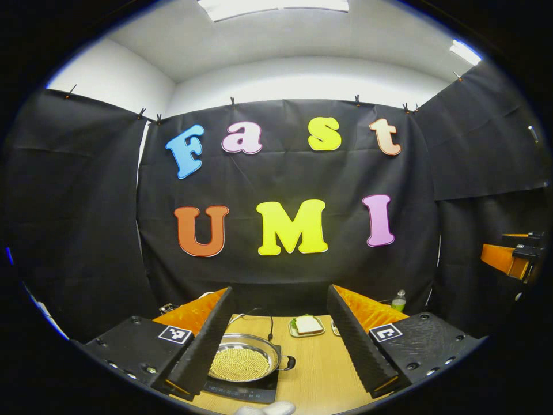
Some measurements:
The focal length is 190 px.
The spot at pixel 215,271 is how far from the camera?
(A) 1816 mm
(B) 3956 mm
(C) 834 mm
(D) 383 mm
(C)
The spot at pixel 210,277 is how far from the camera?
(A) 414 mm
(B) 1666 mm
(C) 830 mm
(C)
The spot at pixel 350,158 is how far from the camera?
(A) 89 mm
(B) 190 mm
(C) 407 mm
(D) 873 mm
(D)
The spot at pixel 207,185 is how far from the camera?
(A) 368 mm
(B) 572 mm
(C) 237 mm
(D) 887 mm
(D)
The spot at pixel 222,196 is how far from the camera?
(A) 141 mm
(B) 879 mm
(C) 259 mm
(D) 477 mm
(B)
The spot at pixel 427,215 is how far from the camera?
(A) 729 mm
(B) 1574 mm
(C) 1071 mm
(A)
